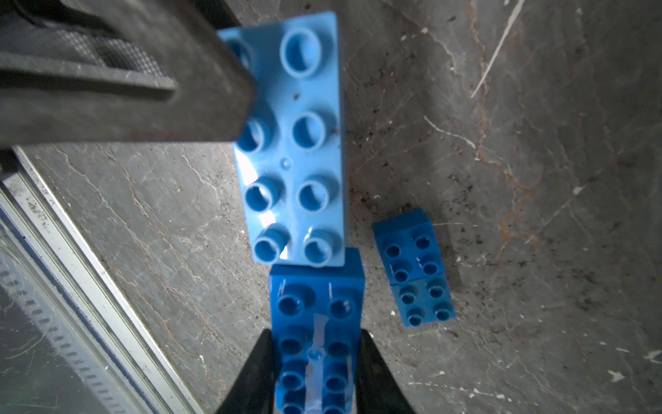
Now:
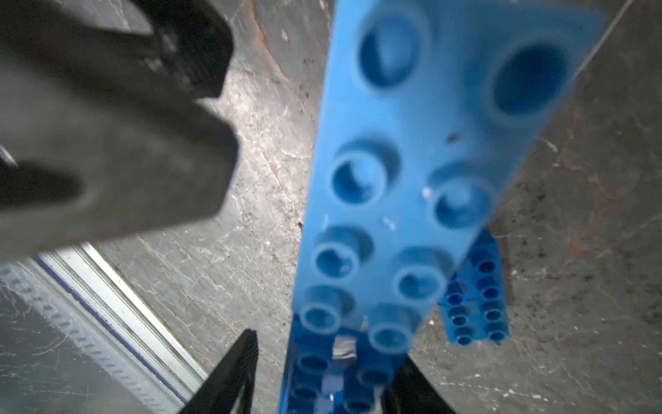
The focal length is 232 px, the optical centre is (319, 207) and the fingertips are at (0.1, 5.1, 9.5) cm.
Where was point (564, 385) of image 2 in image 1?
[524, 382]
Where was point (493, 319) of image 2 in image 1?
[437, 297]
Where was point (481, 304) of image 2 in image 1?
[427, 283]
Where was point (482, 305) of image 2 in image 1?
[428, 284]
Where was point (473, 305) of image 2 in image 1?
[420, 284]
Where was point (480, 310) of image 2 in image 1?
[425, 288]
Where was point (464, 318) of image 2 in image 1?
[412, 296]
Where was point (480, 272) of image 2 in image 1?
[418, 248]
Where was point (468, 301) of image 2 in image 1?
[415, 280]
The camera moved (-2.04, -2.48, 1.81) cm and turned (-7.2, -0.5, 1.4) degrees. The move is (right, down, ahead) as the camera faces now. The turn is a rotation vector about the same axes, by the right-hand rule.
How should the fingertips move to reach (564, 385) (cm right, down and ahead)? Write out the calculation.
Same point in image 1: (524, 382)
Lens distortion: small
With the camera's turn undone = (524, 382) rotated by (7.2, 0.5, -1.4) degrees = (515, 337)
Parallax in x = 515 − 564 = -49 px
Pixels from centre = 515 − 319 = 196 px
Depth = (focal length × move right − pixels from centre × move ahead) ÷ parallax = (232 × (-2.04) − 196 × 1.81) ÷ (-49) = (-473.28 − 354.76) ÷ (-49) = -828.04 ÷ (-49) = 16.9 cm
Right of the camera ≈ 17.9 cm
Down from the camera ≈ 12.1 cm
Offset = (right, down, depth) − fingertips = (17.9, 12.1, 16.9) − (0.1, 5.1, 9.5) = (17.8, 7.0, 7.4) cm
Between the fingers? no
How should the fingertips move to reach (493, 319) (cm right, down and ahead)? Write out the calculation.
Same point in image 1: (437, 297)
Lens distortion: small
With the camera's turn undone = (437, 297) rotated by (7.2, 0.5, -1.4) degrees = (437, 262)
Parallax in y = 262 − 319 = -57 px
Pixels from centre = 262 − 207 = 55 px
Depth = (focal length × move down − pixels from centre × move ahead) ÷ parallax = (232 × (-2.48) − 55 × 1.81) ÷ (-57) = (-575.36 − 99.55) ÷ (-57) = -674.91 ÷ (-57) = 11.8 cm
Right of the camera ≈ 8.9 cm
Down from the camera ≈ 5.3 cm
Offset = (right, down, depth) − fingertips = (8.9, 5.3, 11.8) − (0.1, 5.1, 9.5) = (8.8, 0.2, 2.3) cm
Between the fingers? no
